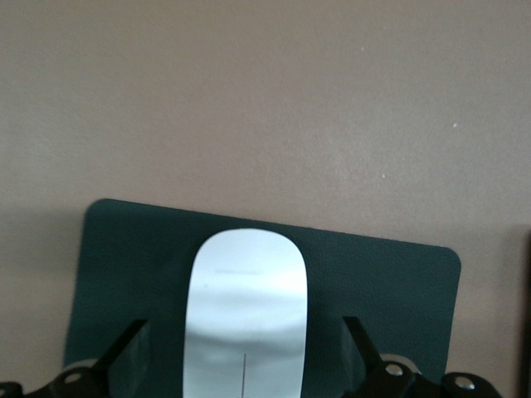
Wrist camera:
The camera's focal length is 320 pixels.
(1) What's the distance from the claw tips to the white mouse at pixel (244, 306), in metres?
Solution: 0.012 metres.
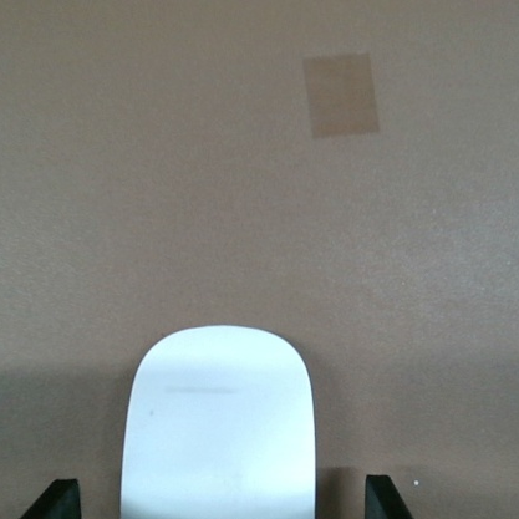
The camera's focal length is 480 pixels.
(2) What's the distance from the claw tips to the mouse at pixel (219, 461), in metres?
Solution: 0.025 metres.
